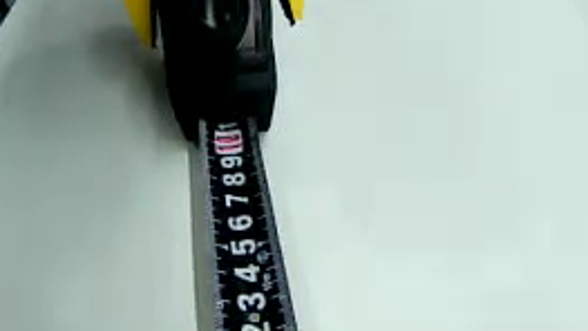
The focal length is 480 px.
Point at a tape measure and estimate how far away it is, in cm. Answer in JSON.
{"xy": [255, 323], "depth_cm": 12.7}
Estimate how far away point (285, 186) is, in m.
0.186
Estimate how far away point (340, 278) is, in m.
0.156
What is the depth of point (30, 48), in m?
0.275
